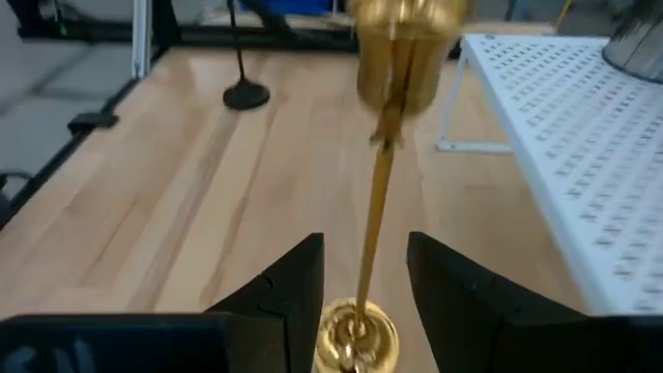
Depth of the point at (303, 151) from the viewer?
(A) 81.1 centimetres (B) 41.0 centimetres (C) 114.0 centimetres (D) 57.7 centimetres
(B) 41.0 centimetres
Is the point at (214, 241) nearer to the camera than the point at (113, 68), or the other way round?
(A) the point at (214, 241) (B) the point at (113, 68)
(A) the point at (214, 241)
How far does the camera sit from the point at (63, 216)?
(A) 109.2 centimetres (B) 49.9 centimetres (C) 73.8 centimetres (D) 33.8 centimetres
(D) 33.8 centimetres
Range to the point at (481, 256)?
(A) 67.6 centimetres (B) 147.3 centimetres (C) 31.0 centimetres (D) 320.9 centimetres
(C) 31.0 centimetres
